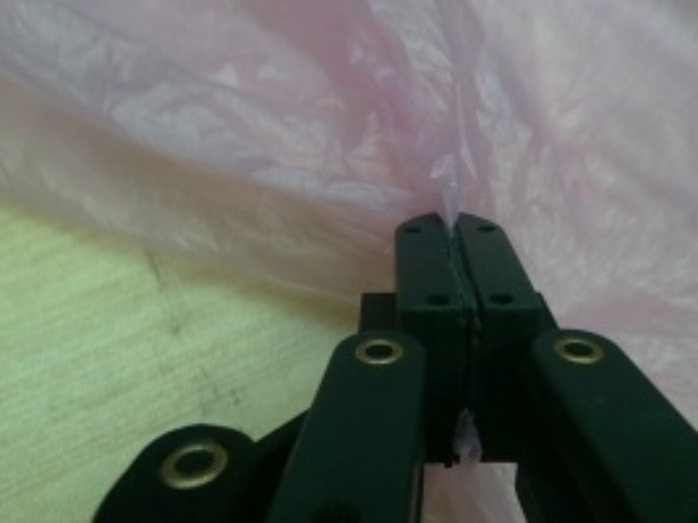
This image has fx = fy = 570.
Operator: how far apart the bag @ <631, 139> and the spot at <605, 333>
Answer in centimetres. Just the number.
Robot: 5.7
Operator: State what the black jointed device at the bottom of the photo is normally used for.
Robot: Gripping and holding objects
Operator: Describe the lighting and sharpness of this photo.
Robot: Dim and slightly blurry
Operator: Can you measure the spot at <45, 294> to the spot at <563, 288>? Answer in centimetres. Just the number.
Robot: 10.4
Operator: Can you estimate how far the spot at <228, 424> is from the spot at <113, 385>? Answer in centimetres. Just the number.
Robot: 2.4
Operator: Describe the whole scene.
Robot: A black gripper with brass-coloured rings at its joints has its jaws closed on a thin, crinkled sheet of translucent pink plastic, which looks like a bag. The plastic fills most of the upper and right parts of the view. A pale, yellowish surface with faint wood-like grain and a few dark marks shows at the lower left.
